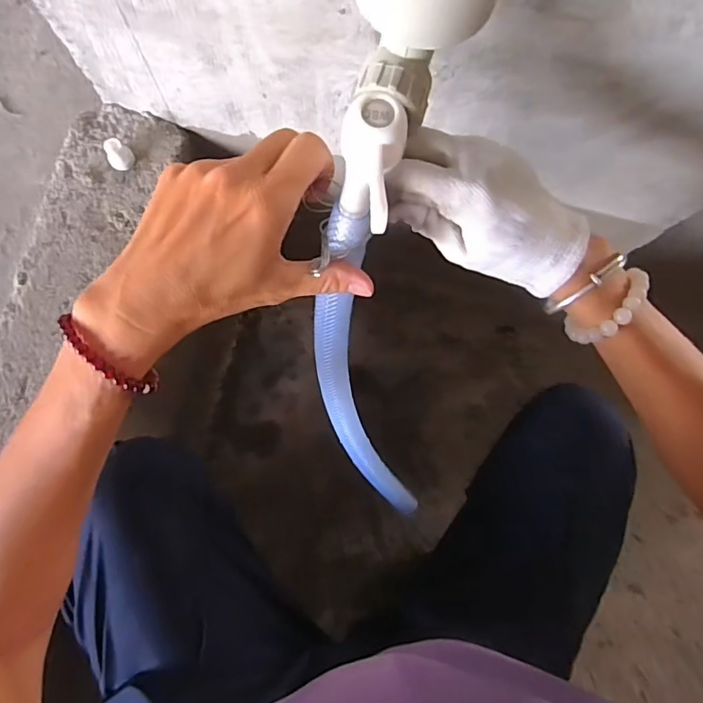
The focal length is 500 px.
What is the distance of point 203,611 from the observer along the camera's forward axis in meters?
0.42

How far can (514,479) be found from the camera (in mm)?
567

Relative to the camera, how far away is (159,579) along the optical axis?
1.325 ft

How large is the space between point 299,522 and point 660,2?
0.73m

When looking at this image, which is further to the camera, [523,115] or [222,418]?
[222,418]

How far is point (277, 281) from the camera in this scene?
25.6 cm

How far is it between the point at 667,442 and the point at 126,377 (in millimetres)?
329

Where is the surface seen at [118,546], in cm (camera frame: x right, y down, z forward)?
(-18.3, 15.4, 39.4)

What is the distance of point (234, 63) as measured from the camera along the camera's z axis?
40.9cm

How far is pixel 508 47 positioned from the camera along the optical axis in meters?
0.34

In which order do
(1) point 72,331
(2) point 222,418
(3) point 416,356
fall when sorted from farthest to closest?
(3) point 416,356, (2) point 222,418, (1) point 72,331

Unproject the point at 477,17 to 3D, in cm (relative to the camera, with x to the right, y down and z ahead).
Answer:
(5.3, -14.2, 21.3)

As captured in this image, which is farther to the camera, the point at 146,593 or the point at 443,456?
the point at 443,456

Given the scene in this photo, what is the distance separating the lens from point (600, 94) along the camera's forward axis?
14.30 inches

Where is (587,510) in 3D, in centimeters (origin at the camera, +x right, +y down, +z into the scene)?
(24.7, 16.6, 52.5)

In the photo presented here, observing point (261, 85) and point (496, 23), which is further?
point (261, 85)

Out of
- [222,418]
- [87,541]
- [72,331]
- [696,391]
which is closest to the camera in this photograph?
[72,331]

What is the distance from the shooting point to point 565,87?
1.184ft

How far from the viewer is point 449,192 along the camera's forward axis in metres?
0.27

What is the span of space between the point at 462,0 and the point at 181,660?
1.568 ft

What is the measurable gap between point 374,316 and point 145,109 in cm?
39.5

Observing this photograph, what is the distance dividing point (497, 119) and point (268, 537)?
0.65 m

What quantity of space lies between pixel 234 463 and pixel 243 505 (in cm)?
6.5
